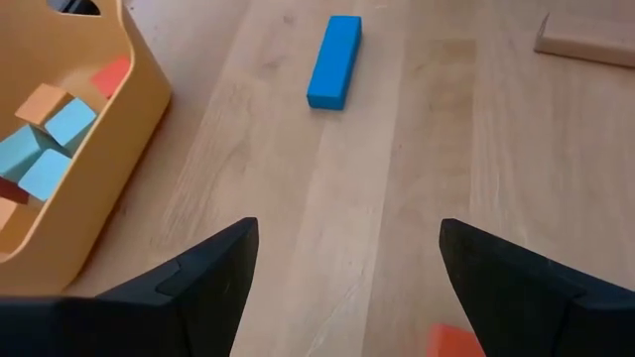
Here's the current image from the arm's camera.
How far left/right must the TCP travel to sit in line with the yellow tray @ (61, 45)?
left: 21.7 centimetres
How far left/right must the TCP travel to sit in line with the orange brick @ (50, 97)?
left: 20.5 centimetres
Check whether the blue brick @ (342, 36) sits less than 30 centimetres away from the jaw tips. (yes/no)
yes
Along the approach vector, what's the offset from the TCP to the orange brick @ (50, 97)?
13.9 centimetres
